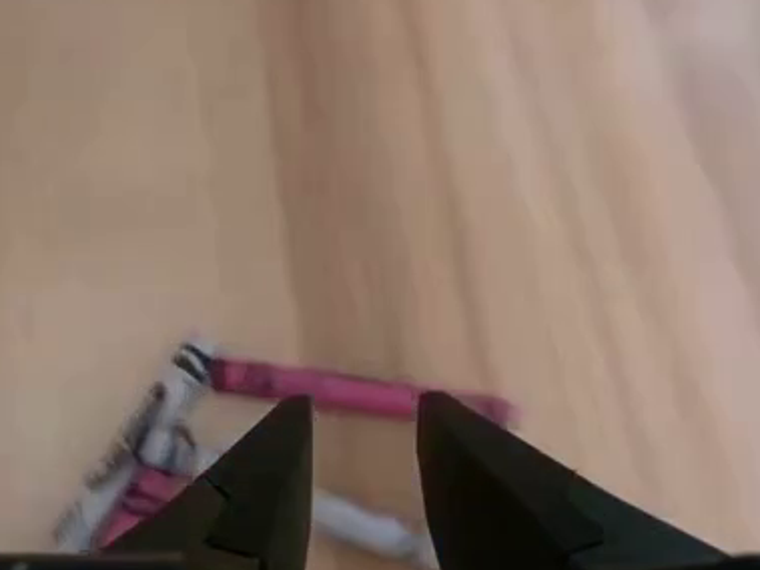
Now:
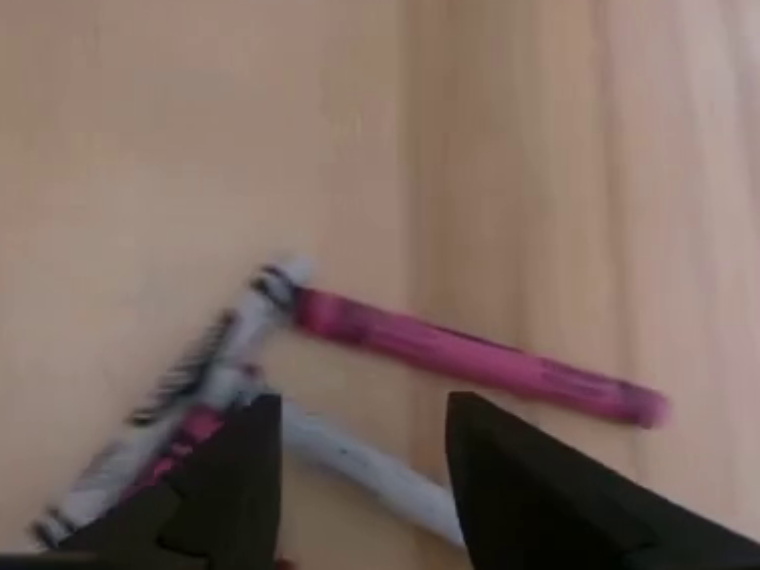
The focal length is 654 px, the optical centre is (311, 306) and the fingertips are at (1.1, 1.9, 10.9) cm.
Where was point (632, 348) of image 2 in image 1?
[489, 368]
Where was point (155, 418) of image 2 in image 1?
[109, 478]
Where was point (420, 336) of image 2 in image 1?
[315, 384]
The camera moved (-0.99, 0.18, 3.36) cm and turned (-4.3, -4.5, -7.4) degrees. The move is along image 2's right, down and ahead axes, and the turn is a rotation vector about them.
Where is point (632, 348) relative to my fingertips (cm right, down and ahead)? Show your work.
Match in image 1: (489, 368)
Lens distortion: small
Without the rotation = (489, 368) rotated by (4.3, 4.5, 7.4) degrees = (538, 346)
Disparity in x = 538 - 632 = -94 px
Pixels from centre = 538 - 311 = 227 px
Depth = (focal length * move right - pixels from centre * move ahead) / disparity = (654 * (-0.99) - 227 * 3.36) / (-94) = (-647.46 - 762.72) / (-94) = -1410.18 / (-94) = 15.0 cm
Right of the camera = (x - centre x) * depth / focal length = (632 - 311) * 15.0 / 654 = 7.4 cm
Down from the camera = (y - centre y) * depth / focal length = (348 - 306) * 15.0 / 654 = 1.0 cm
From the fingertips = (right, down, depth) - fingertips = (7.4, 1.0, 15.0) - (1.1, 1.9, 10.9) = (6.3, -0.9, 4.1) cm
Would closing now pinch that exact spot? no
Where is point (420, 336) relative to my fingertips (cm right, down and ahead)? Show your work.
Match in image 1: (315, 384)
Lens distortion: small
Without the rotation = (315, 384) rotated by (4.3, 4.5, 7.4) degrees = (359, 338)
Disparity in x = 359 - 420 = -61 px
Pixels from centre = 359 - 311 = 48 px
Depth = (focal length * move right - pixels from centre * move ahead) / disparity = (654 * (-0.99) - 48 * 3.36) / (-61) = (-647.46 - 161.28) / (-61) = -808.74 / (-61) = 13.3 cm
Right of the camera = (x - centre x) * depth / focal length = (420 - 311) * 13.3 / 654 = 2.2 cm
Down from the camera = (y - centre y) * depth / focal length = (336 - 306) * 13.3 / 654 = 0.6 cm
From the fingertips = (right, down, depth) - fingertips = (2.2, 0.6, 13.3) - (1.1, 1.9, 10.9) = (1.1, -1.3, 2.4) cm
Would closing now pinch that exact spot? no
